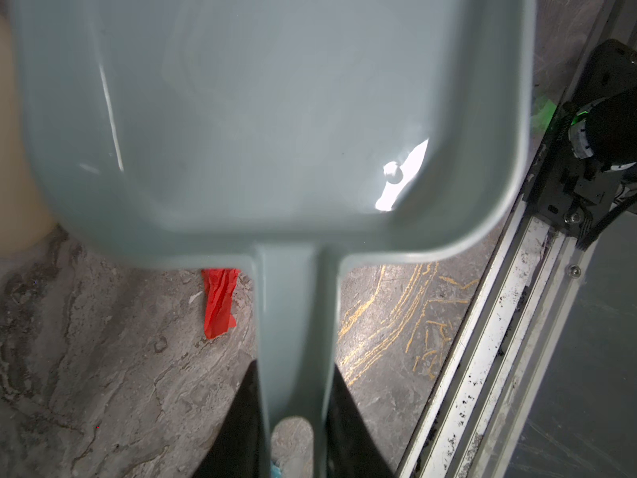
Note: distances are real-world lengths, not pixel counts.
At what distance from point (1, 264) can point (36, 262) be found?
3.1 centimetres

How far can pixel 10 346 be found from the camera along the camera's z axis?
0.226 meters

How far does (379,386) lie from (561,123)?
1.050 feet

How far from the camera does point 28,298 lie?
0.229 metres

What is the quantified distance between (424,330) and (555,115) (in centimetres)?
25.8

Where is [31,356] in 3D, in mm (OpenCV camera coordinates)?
(-264, 101, 229)

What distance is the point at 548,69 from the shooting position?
305 millimetres

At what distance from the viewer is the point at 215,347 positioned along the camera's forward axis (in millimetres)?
252

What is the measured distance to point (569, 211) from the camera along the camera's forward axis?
29.4 cm

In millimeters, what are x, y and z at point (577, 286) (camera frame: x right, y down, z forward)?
(259, 44, 297)

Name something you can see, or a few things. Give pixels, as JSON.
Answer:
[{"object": "pale blue dustpan", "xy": [271, 124]}]

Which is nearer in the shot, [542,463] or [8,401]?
[8,401]

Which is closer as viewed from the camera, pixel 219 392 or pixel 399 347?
pixel 219 392

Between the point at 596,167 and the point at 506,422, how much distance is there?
9.91 inches

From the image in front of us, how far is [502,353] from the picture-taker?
11.43 inches

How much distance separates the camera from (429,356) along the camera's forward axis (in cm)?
28.0

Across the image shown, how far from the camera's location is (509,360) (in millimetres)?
289
